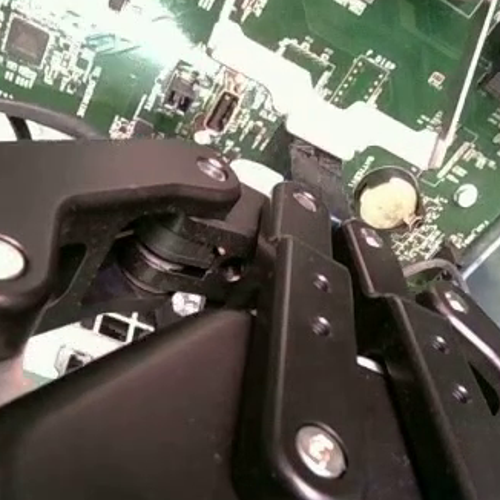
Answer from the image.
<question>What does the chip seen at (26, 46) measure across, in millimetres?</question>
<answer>A grasp on the chip seen at (26, 46) requires a jaw opening of about 12 mm.</answer>
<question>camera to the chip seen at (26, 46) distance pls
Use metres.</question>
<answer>The chip seen at (26, 46) appears at a camera distance of 0.177 m.</answer>
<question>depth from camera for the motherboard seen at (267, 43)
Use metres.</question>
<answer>The camera sees the motherboard seen at (267, 43) at a depth of 0.176 m.</answer>
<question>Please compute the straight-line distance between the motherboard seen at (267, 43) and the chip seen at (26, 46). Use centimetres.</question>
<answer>The straight-line distance between the motherboard seen at (267, 43) and the chip seen at (26, 46) is 7.0 cm.</answer>
